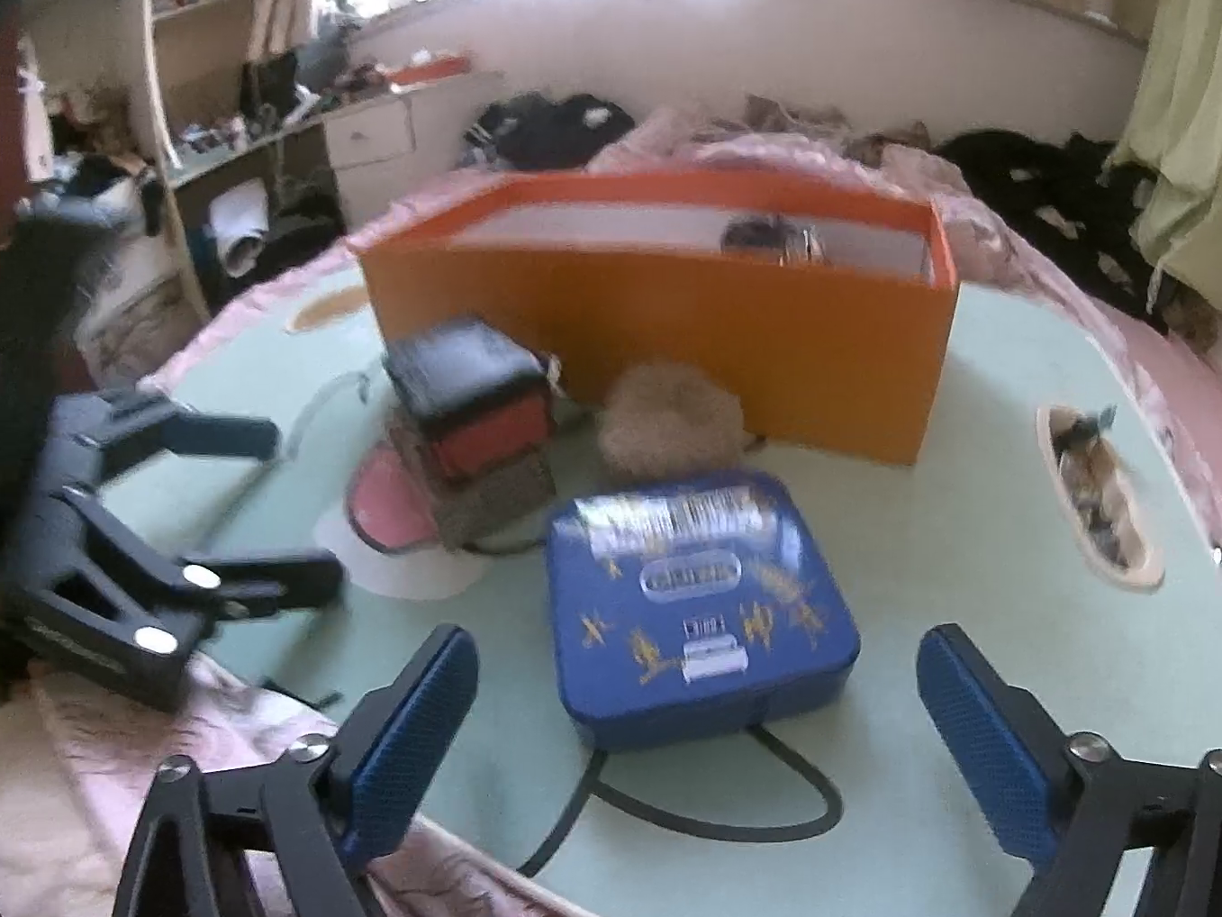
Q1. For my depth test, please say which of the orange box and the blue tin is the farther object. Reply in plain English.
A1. The farther one is the orange box.

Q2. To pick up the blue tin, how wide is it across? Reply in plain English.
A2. I'd estimate 6.3 cm.

